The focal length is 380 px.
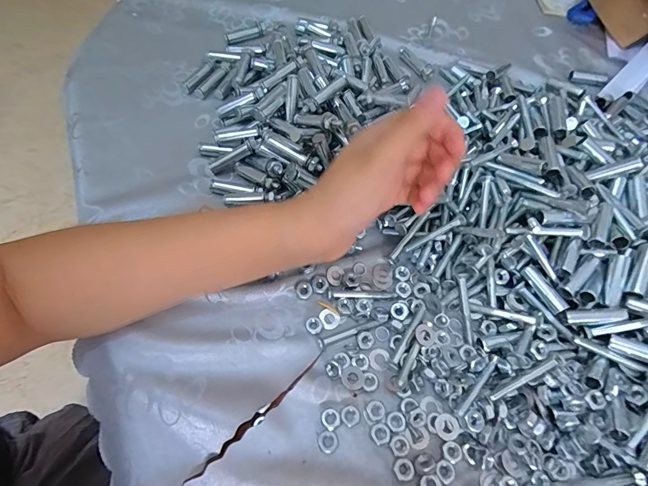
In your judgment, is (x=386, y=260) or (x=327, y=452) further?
(x=386, y=260)

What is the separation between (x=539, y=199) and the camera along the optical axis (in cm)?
31.8

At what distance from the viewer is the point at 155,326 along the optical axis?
285 mm

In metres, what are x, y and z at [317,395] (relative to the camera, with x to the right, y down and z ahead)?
(-0.005, 0.109, 0.270)

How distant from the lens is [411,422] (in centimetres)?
26.6

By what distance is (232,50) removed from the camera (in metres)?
0.434

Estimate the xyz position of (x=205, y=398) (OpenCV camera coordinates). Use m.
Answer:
(-0.083, 0.109, 0.259)

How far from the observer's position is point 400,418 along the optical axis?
0.870ft

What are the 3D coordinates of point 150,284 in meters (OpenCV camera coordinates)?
(-0.119, 0.029, 0.251)

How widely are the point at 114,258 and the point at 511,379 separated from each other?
11.16 inches

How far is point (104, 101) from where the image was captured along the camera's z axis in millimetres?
392

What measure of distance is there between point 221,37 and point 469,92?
0.296 m

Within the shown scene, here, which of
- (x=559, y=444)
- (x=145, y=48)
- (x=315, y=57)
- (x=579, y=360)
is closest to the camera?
(x=559, y=444)

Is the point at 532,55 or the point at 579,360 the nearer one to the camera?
the point at 579,360

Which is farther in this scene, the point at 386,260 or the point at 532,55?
the point at 532,55

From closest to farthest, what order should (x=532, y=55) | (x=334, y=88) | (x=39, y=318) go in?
(x=39, y=318) → (x=334, y=88) → (x=532, y=55)

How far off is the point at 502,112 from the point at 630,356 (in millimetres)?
245

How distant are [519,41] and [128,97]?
1.569ft

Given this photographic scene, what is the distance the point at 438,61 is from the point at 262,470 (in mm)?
459

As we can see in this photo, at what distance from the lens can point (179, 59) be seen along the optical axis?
42.4 centimetres

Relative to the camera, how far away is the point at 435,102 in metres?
0.210

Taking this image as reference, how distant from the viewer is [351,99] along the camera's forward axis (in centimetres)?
37.8

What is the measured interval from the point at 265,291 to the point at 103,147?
228 millimetres
